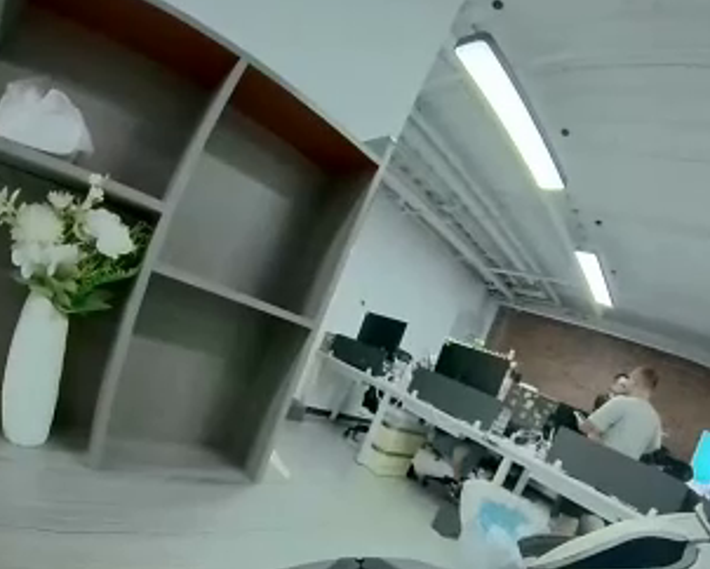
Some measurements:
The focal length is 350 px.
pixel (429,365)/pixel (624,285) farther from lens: pixel (624,285)
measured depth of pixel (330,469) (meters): 2.44
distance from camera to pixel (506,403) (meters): 2.22
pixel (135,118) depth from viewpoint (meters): 0.45
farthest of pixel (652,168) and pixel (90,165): pixel (652,168)
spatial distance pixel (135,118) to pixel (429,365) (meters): 2.74
